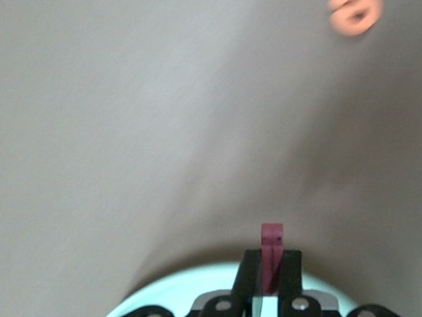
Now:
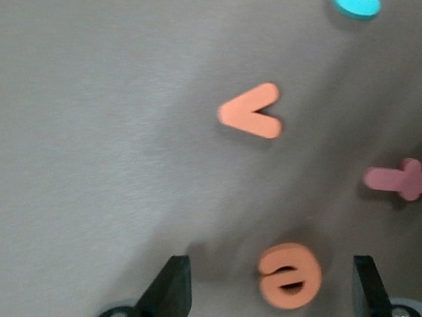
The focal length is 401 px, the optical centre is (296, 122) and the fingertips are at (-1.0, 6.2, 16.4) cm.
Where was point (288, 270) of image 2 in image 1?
[354, 2]
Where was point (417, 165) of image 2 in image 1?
out of view
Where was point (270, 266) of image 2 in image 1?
[338, 2]
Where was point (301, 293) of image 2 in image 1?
[367, 18]
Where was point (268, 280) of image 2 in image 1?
[337, 14]
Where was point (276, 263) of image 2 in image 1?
out of view
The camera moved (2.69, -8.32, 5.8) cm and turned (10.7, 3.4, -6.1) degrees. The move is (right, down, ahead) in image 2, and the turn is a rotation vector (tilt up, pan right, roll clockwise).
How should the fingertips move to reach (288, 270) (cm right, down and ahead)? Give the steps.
Same point in image 1: (354, 2)
Lens distortion: small
With the camera's turn undone = (354, 2) rotated by (-10.7, -3.4, 6.1) degrees = (336, 86)
Parallax in y = 86 − 270 = -184 px
Pixels from centre = 86 − 122 = -36 px
Depth = (focal length × move down − pixels from centre × move ahead) / parallax = (401 × (-8.32) − (-36) × 5.8) / (-184) = (-3336.32 − (-208.8)) / (-184) = -3127.52 / (-184) = 17.0 cm
Right of the camera = (x − centre x) × depth / focal length = (288 − 296) × 17.0 / 401 = -0.3 cm
Down from the camera = (y − centre y) × depth / focal length = (270 − 122) × 17.0 / 401 = 6.3 cm
Offset = (right, down, depth) − fingertips = (-0.3, 6.3, 17.0) − (-1.0, 6.2, 16.4) = (0.7, 0.1, 0.6) cm
Between the fingers? maybe
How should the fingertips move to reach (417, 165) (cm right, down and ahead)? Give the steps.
Same point in image 1: out of view, so can't triangulate
Depth ≈ 17.1 cm
Right of the camera = (x − centre x) × depth / focal length = (417 − 296) × 17.1 / 401 = 5.2 cm
Down from the camera = (y − centre y) × depth / focal length = (165 − 122) × 17.1 / 401 = 1.8 cm
Offset = (right, down, depth) − fingertips = (5.2, 1.8, 17.1) − (-1.0, 6.2, 16.4) = (6.2, -4.4, 0.7) cm
Between the fingers? no
